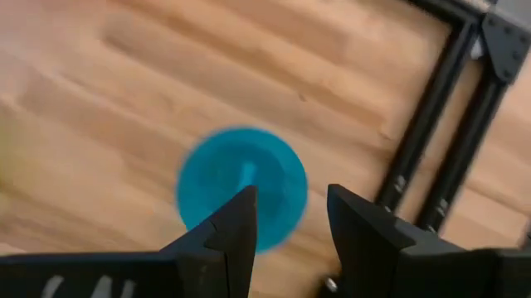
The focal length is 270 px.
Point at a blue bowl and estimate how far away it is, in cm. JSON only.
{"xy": [242, 157], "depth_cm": 28.5}
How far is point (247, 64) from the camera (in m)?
0.282
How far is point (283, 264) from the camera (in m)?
0.292
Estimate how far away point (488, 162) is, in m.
0.295
